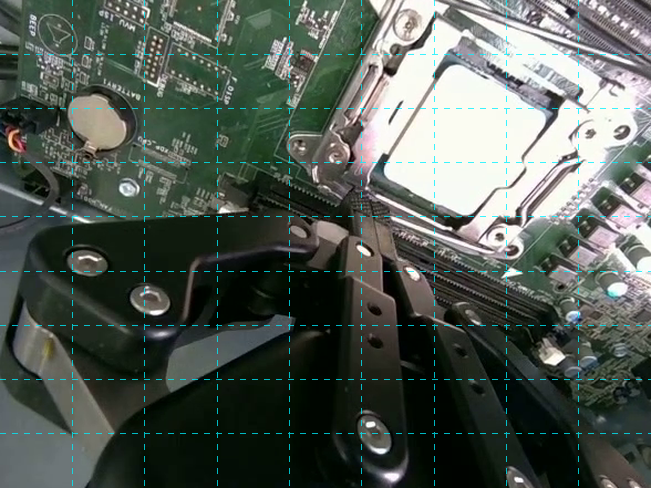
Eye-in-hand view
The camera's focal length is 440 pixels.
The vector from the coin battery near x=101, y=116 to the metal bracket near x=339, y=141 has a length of 81 mm.
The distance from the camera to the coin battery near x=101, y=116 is 149 mm.
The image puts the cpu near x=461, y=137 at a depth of 143 mm.
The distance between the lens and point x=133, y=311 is 69 mm.
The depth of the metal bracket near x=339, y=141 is 149 mm.
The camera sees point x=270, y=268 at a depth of 105 mm.
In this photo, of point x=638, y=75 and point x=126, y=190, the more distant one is point x=126, y=190.
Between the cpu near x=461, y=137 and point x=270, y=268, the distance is 80 mm.
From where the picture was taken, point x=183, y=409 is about 61 mm away.
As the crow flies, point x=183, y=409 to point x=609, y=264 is 180 mm.
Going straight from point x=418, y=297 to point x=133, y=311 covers 71 mm.
